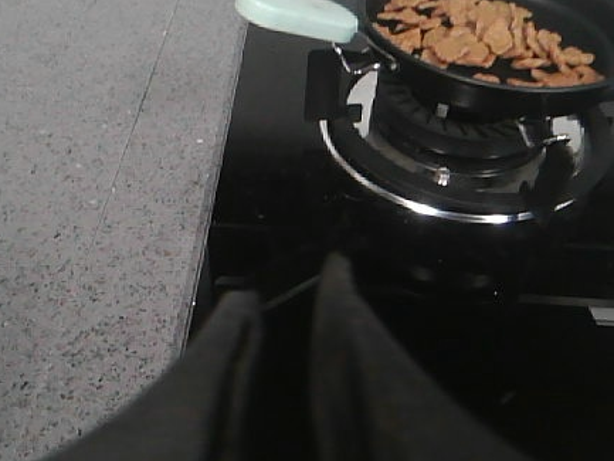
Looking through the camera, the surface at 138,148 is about 426 mm away.
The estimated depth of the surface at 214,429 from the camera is 82 mm.
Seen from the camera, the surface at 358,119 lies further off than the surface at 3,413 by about 122 mm.
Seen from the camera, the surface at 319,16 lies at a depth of 325 mm.
